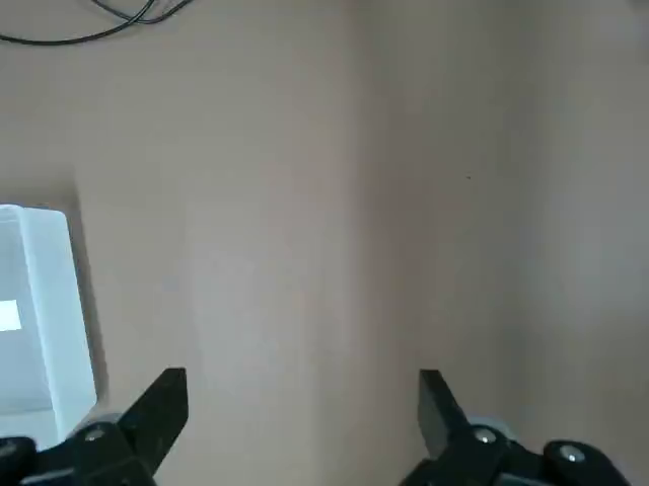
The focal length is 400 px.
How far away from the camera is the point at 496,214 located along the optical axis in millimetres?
590

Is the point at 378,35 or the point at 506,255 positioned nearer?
the point at 378,35

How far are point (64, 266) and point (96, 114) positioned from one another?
0.222 metres

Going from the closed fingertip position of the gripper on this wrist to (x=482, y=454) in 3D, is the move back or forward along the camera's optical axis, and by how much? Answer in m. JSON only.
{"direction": "back", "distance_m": 0.067}

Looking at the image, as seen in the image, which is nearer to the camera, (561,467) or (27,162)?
(561,467)

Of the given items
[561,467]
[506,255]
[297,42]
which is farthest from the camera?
[506,255]

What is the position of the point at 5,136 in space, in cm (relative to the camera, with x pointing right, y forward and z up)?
(-46.0, 56.0, 16.2)

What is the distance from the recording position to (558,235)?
1.953ft

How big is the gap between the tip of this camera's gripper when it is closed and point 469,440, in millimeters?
75

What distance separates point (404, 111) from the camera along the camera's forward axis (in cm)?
57.2

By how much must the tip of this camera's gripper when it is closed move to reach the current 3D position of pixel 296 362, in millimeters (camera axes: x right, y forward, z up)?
(-37, 448, -125)

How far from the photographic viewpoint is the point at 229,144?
22.43 inches

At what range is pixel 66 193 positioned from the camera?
57.0 cm

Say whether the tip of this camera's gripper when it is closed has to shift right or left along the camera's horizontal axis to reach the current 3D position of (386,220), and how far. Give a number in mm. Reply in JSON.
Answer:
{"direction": "right", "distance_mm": 98}

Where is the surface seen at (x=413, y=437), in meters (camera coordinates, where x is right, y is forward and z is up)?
(0.138, 0.621, -0.301)

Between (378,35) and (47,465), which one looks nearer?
(47,465)

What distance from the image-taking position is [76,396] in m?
0.544

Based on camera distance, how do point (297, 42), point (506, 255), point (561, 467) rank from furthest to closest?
point (506, 255) > point (297, 42) > point (561, 467)

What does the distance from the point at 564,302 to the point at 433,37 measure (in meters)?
0.445

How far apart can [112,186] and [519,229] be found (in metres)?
0.609

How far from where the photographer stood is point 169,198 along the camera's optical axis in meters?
0.575

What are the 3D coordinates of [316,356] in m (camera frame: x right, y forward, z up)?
(-0.014, 0.604, -0.166)

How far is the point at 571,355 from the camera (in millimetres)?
615

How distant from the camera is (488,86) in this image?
0.572 meters

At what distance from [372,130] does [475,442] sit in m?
0.529

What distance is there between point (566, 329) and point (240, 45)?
65.1 centimetres

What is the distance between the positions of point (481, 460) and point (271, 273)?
51.7 centimetres
